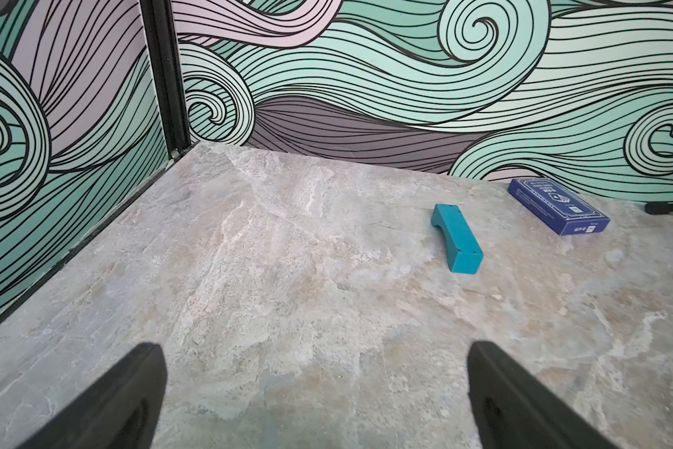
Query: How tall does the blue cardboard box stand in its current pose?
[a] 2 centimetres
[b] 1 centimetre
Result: [a] 2 centimetres
